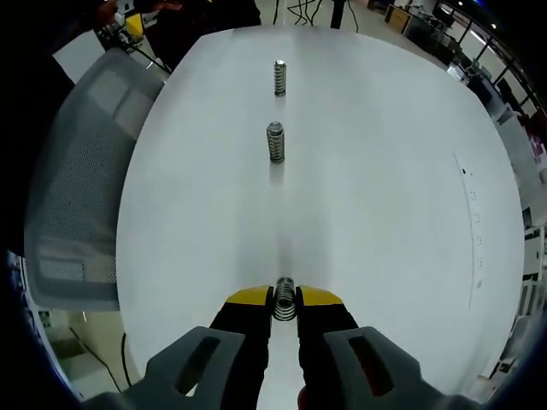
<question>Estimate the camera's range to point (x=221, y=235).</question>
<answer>About 18.0 centimeters from the camera.</answer>
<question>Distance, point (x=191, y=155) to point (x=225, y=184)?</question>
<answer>Close to 6.8 centimeters.</answer>
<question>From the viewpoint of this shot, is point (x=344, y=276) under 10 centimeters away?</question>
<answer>no</answer>
